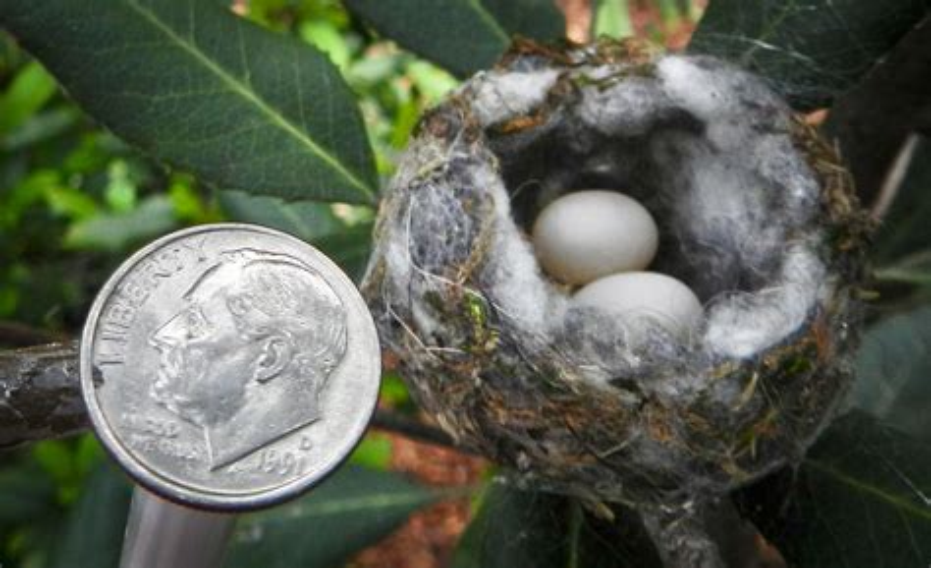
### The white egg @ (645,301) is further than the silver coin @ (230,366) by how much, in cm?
~4.9 centimeters

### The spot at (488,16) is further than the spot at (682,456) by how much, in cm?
~2.3 centimeters

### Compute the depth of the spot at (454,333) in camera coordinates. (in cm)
~14.5 centimeters

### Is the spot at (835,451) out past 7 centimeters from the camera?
yes

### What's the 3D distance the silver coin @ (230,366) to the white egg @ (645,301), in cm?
~5.8 centimeters

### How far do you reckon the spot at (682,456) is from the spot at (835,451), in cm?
~1.5 centimeters

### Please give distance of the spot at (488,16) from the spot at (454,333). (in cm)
~3.3 centimeters

